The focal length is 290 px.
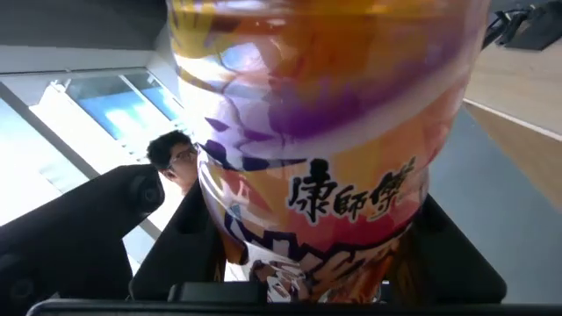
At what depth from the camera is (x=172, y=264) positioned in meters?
0.071

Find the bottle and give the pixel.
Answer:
(325, 158)

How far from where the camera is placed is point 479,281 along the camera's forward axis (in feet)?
0.219

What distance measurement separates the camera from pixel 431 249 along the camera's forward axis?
0.246 ft

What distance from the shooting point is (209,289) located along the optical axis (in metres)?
0.062

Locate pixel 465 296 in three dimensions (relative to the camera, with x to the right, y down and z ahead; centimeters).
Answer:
(4.2, 3.1, 6.4)

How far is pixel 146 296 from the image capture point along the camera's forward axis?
6.4 cm

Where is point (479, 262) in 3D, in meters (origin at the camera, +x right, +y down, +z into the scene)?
(0.050, 0.026, 0.071)

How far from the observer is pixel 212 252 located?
0.076 metres

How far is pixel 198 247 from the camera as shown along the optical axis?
0.076 meters

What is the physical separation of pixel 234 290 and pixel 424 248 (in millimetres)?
50

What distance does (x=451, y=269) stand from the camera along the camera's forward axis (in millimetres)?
70
